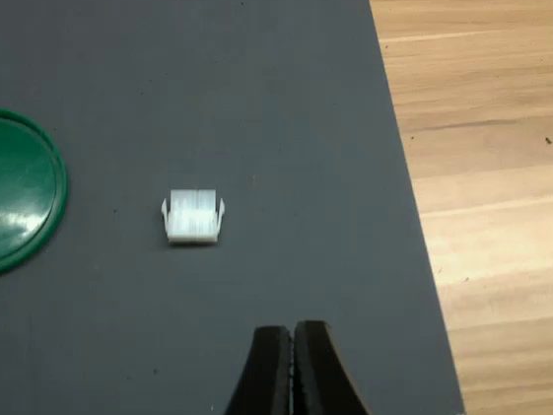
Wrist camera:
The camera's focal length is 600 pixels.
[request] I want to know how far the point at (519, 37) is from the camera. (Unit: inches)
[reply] 14.1
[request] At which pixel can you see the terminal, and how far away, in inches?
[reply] (193, 216), 11.6 inches
